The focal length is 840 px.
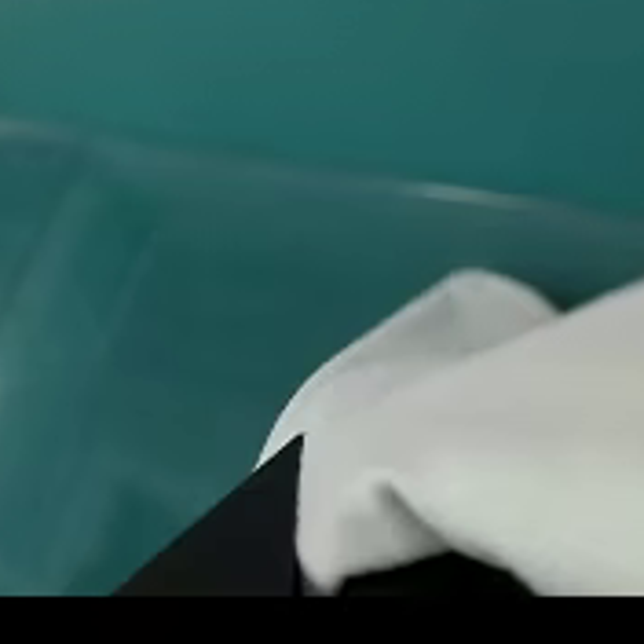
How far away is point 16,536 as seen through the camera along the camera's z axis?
50.1 cm

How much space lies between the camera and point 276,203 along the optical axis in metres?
0.535

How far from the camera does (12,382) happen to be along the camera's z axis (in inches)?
21.68

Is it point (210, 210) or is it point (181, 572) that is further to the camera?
point (210, 210)

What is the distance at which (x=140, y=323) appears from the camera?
537mm

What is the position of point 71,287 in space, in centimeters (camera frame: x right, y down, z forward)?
(-17.2, -2.4, 56.8)

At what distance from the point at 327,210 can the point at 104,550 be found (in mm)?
244

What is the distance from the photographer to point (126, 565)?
1.558ft

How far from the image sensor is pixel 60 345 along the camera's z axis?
1.814 feet

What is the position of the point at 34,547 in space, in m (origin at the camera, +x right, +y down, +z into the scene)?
(-0.173, 0.135, 0.494)

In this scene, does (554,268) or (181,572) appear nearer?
(181,572)

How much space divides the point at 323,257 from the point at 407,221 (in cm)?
5.4

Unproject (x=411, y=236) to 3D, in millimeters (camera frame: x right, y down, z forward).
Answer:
(52, -50, 494)

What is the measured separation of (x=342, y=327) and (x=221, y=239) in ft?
0.356

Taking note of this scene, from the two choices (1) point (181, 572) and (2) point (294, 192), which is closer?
(1) point (181, 572)

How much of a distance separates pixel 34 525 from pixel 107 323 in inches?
5.32

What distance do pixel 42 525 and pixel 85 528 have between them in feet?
0.110

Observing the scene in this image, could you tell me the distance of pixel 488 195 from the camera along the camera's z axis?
486mm

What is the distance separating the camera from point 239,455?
0.476 meters

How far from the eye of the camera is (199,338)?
0.517m

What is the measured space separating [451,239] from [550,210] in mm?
56
